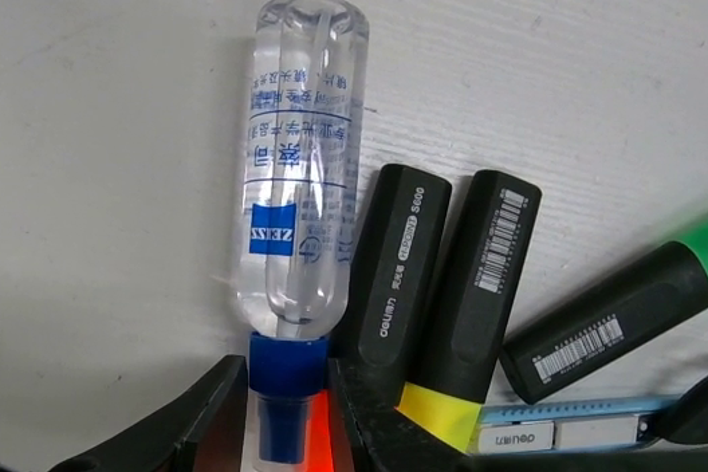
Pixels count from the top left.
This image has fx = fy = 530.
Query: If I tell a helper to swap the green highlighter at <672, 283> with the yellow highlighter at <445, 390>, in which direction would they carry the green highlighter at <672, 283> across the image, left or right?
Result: left
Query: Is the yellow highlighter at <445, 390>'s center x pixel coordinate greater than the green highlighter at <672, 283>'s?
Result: no
